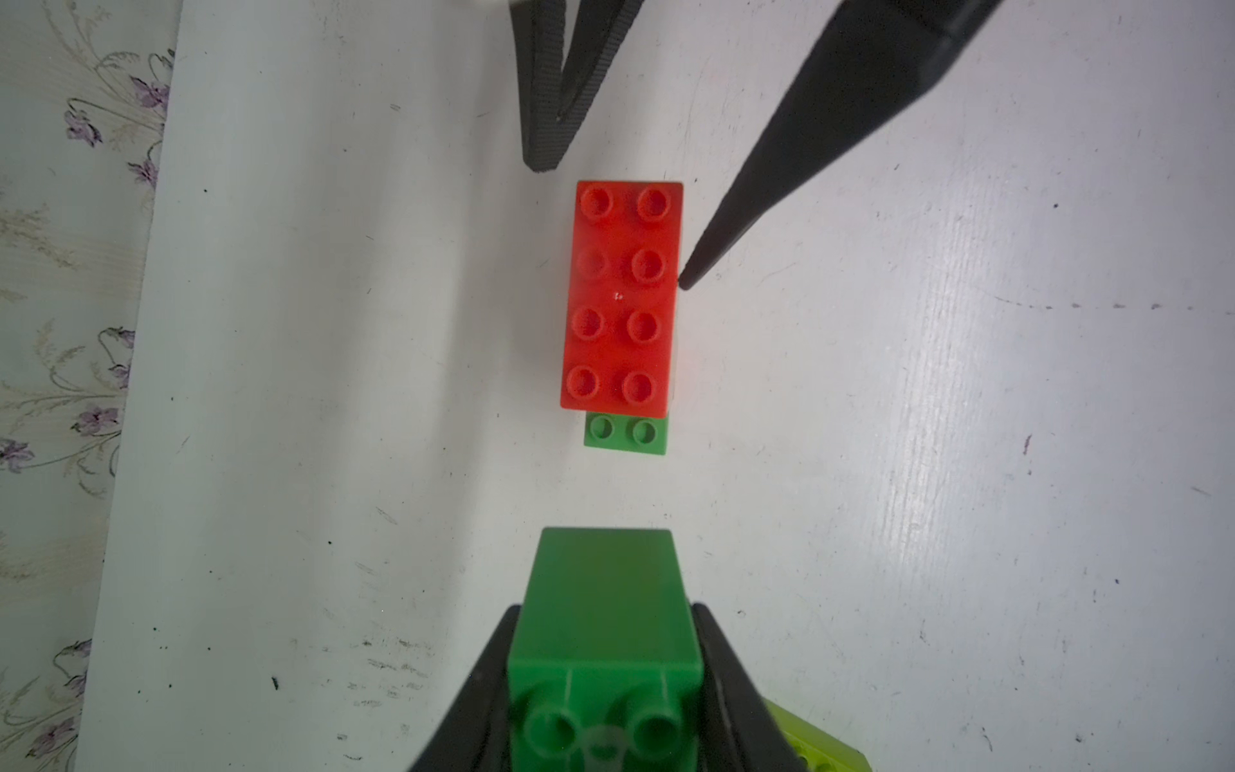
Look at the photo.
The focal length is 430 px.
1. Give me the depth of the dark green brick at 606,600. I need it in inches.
~3 in
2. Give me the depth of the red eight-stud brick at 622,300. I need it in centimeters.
~12 cm
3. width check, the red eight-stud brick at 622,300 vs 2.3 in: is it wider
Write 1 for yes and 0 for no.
0
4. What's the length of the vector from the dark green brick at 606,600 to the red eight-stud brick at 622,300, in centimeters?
~7 cm
